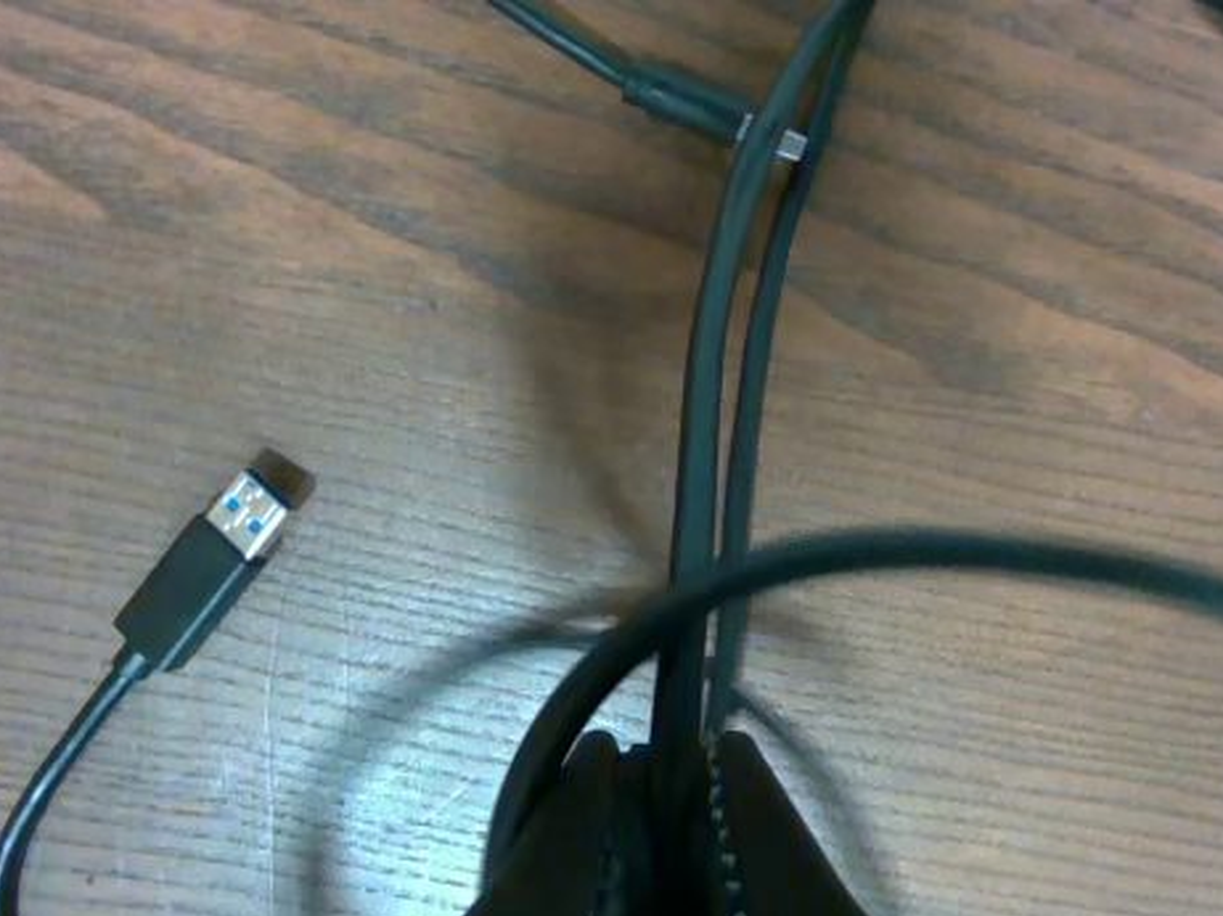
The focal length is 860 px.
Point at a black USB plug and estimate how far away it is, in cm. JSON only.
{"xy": [205, 570], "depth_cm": 16.3}
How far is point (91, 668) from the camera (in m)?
0.17
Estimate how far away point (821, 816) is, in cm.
18.2
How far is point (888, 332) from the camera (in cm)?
17.4
